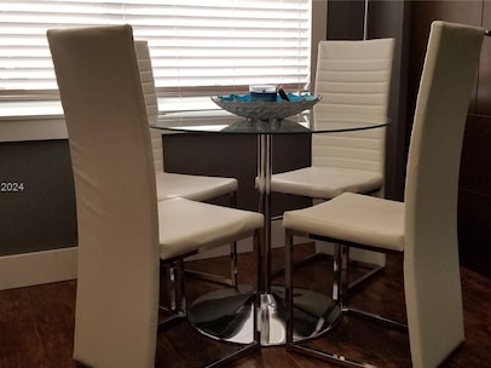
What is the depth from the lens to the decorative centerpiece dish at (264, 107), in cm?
210.4
